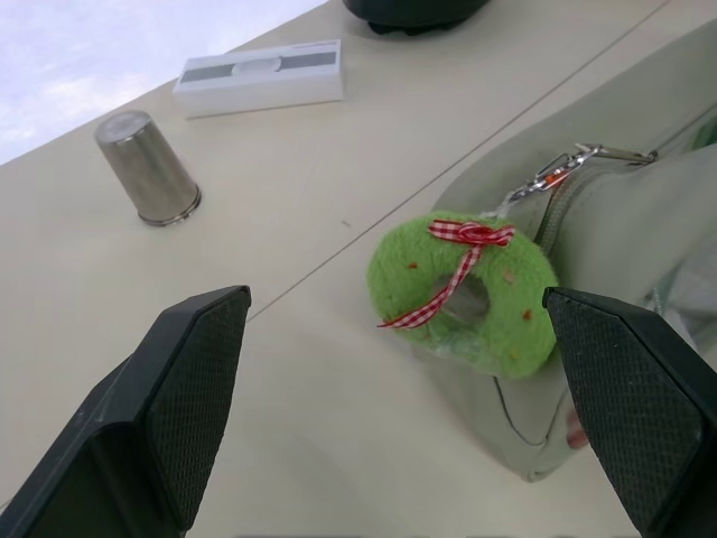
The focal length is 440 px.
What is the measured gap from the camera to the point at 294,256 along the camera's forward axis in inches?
13.72

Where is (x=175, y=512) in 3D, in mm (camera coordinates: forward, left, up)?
(65, 27, -36)

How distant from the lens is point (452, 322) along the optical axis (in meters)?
0.165

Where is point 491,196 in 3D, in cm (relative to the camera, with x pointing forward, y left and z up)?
(16.7, -5.0, 2.7)

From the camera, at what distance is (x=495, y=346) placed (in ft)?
0.500

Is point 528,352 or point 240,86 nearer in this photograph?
point 528,352

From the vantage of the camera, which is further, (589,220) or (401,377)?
(401,377)

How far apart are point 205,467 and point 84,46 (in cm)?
73.9

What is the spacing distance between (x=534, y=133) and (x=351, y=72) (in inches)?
14.74

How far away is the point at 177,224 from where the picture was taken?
0.392 meters

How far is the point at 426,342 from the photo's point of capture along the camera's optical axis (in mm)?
174

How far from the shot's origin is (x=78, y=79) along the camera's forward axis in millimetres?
636

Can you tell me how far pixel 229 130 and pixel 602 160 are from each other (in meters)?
0.401

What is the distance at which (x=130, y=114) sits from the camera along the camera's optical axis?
354 mm

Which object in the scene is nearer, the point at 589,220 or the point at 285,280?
the point at 589,220

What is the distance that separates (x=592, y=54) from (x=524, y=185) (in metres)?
0.407

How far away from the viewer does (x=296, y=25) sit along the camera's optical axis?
1.966ft

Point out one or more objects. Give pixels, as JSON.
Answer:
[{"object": "green plush keychain", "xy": [465, 293]}]
